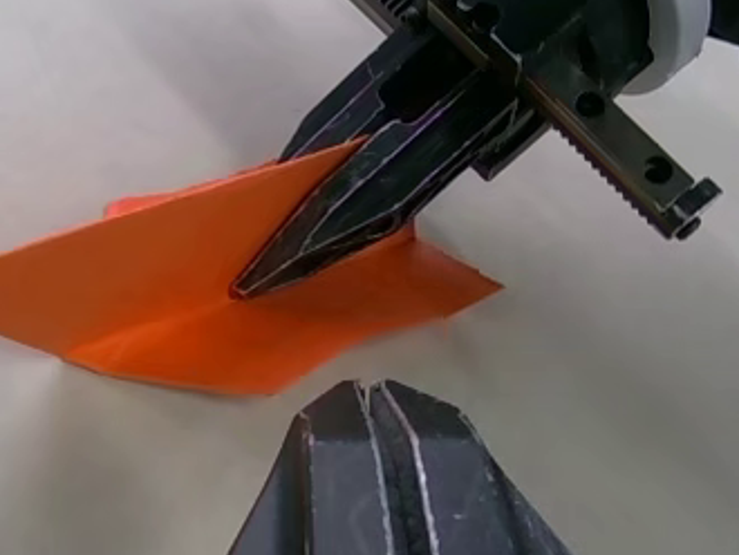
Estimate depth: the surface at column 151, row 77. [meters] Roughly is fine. 0.25 m.
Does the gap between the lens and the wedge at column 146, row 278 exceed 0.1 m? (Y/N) Y.
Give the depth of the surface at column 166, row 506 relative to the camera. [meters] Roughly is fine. 0.18 m.
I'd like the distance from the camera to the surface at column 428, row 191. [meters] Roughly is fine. 0.21 m.
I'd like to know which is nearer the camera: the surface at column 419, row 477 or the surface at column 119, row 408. The surface at column 419, row 477.
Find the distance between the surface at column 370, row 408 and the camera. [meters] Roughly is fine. 0.08 m.
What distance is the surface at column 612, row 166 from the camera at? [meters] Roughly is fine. 0.19 m.
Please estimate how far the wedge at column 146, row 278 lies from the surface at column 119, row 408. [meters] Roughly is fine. 0.03 m.
